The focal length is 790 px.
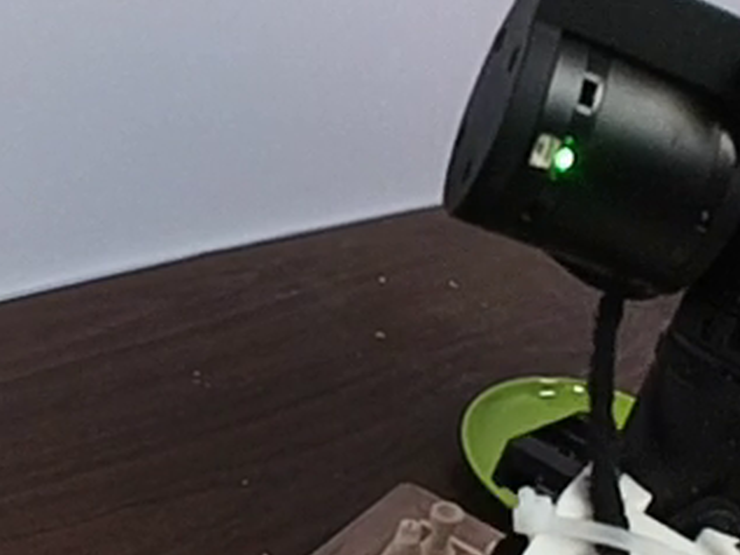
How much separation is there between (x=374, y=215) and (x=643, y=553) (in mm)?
627

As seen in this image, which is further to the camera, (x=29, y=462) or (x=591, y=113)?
(x=29, y=462)

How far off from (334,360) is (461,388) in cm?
8.4

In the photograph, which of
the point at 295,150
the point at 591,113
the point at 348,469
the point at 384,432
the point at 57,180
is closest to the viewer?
the point at 591,113

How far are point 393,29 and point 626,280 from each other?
57.0cm

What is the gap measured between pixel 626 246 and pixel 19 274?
49.1 centimetres

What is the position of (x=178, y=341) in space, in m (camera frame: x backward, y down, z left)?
(-0.499, 0.041, 0.124)

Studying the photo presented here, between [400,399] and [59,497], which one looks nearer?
[59,497]

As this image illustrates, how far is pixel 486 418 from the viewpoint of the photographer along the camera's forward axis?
45.2 centimetres

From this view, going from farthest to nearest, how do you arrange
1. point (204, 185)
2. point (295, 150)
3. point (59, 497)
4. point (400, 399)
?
point (295, 150) → point (204, 185) → point (400, 399) → point (59, 497)

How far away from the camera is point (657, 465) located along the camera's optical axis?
190 millimetres

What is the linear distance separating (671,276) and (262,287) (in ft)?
1.449

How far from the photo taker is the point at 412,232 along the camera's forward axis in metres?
0.719

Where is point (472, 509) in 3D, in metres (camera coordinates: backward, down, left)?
(-0.399, 0.122, -0.054)

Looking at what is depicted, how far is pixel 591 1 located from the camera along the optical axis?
0.153 meters

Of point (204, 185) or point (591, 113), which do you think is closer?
point (591, 113)

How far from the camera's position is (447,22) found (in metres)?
0.739

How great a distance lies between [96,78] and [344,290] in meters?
0.243

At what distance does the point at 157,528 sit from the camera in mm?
352

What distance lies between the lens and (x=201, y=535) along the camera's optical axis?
13.90 inches

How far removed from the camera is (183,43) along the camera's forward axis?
0.562 meters

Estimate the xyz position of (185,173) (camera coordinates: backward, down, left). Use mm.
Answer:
(-610, -83, 146)

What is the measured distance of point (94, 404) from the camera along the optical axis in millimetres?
429
